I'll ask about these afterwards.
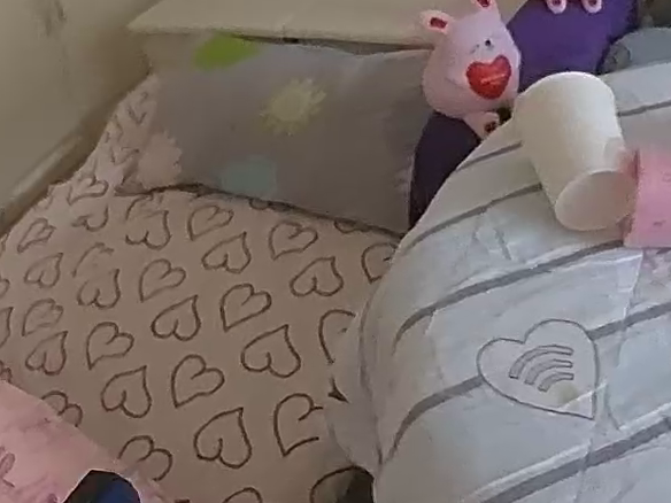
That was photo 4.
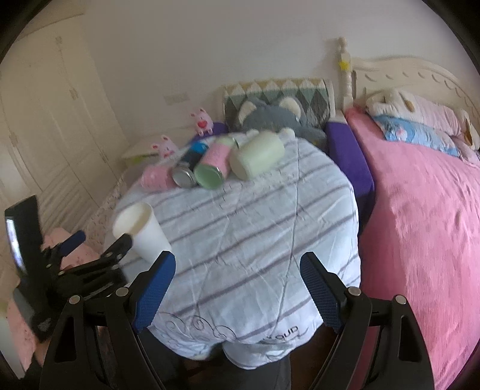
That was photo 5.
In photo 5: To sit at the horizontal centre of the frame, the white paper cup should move right.
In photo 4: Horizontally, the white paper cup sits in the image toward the right.
